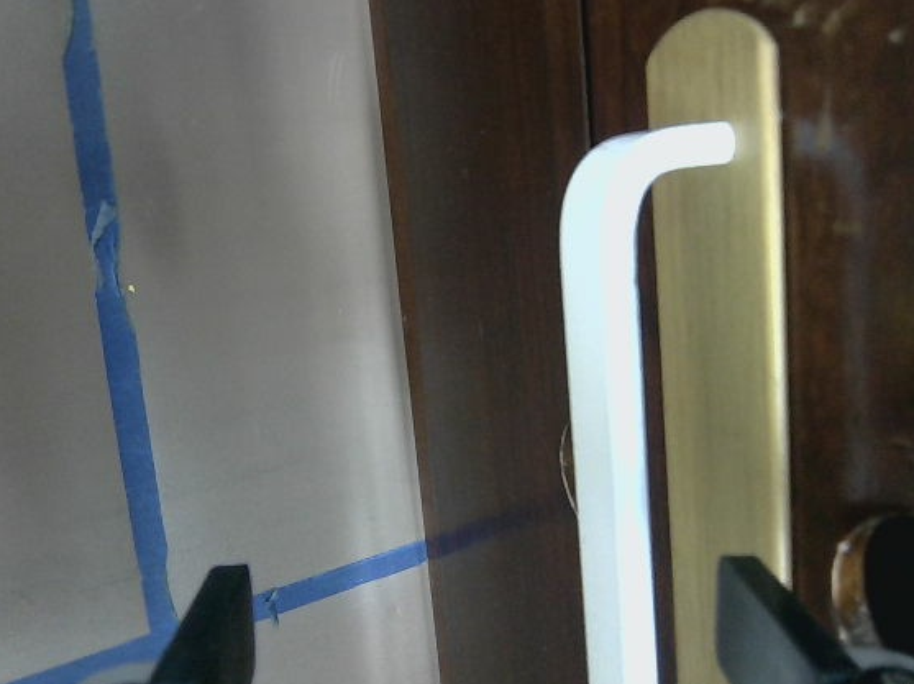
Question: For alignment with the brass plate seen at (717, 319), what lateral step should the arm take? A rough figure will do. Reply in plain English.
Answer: 2 in to the right, approximately.

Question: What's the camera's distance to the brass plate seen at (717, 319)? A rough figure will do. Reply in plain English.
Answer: I'd estimate 6 in.

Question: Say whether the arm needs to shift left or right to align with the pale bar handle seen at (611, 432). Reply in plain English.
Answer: Pretty sure it's right.

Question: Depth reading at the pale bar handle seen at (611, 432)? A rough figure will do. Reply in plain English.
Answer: Maybe 5 in.

